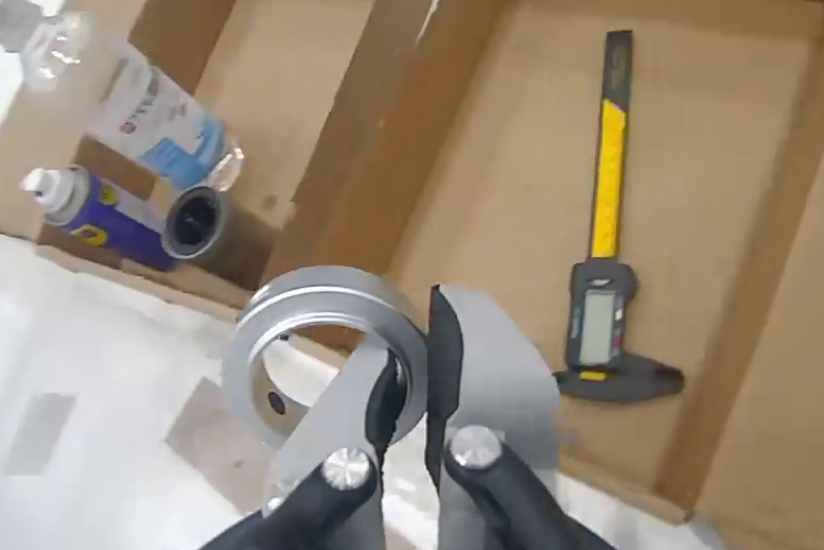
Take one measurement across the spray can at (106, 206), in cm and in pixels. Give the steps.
Real size ≈ 4.3 cm
Opposite edges: (88, 243), (117, 186)
Size in the image = √((117 - 88)² + (243 - 186)²) = 64 px
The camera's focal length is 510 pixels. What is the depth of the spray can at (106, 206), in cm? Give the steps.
Distance from the camera = focal length × real size / size in the image = 510 × 4.3 / 64 = 34.3 cm
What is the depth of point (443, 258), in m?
0.331
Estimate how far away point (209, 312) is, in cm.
30.1
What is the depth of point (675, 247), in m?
0.284
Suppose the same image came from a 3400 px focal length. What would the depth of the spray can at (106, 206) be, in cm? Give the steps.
Distance from the camera = focal length × real size / size in the image = 3400 × 4.3 / 64 = 228.4 cm
